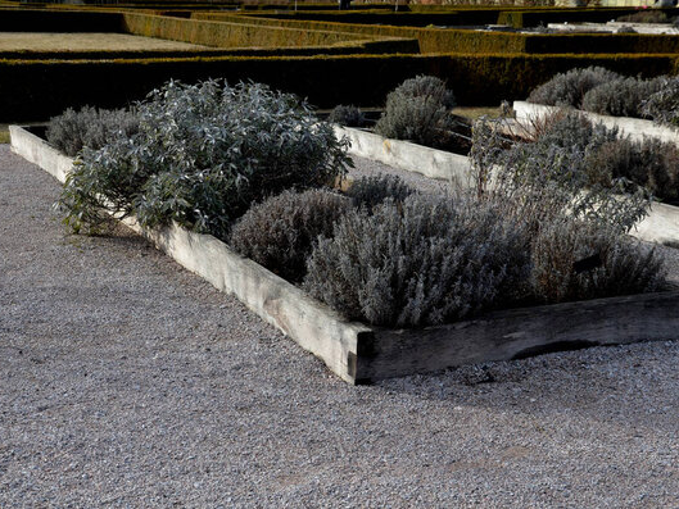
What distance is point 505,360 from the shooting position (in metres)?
4.22

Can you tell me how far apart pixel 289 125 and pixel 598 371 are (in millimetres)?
2818

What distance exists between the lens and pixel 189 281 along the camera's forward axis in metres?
5.43

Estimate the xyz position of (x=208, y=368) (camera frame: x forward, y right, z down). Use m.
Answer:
(4.14, -0.60, 0.52)

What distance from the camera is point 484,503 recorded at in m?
3.04

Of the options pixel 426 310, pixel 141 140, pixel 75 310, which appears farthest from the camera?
pixel 141 140

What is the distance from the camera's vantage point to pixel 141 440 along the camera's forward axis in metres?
3.43

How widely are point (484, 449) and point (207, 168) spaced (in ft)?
10.1

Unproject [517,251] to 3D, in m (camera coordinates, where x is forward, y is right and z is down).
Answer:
(4.66, 0.93, -0.01)

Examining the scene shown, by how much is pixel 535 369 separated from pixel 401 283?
0.75 metres

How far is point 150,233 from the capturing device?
244 inches

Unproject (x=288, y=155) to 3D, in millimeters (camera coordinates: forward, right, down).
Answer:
(5941, -338, -651)

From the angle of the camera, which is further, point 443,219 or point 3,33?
point 3,33

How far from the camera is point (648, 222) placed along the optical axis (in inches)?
262

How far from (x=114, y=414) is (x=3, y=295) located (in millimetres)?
1860

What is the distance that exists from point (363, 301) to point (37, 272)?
253cm

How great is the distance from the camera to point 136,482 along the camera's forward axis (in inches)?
123

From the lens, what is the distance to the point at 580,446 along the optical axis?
3.46 metres

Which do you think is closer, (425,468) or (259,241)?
(425,468)

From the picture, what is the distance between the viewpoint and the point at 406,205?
14.9ft

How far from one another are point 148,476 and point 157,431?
351 mm

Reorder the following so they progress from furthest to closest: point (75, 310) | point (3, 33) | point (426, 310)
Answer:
point (3, 33), point (75, 310), point (426, 310)

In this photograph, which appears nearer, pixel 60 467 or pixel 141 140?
pixel 60 467
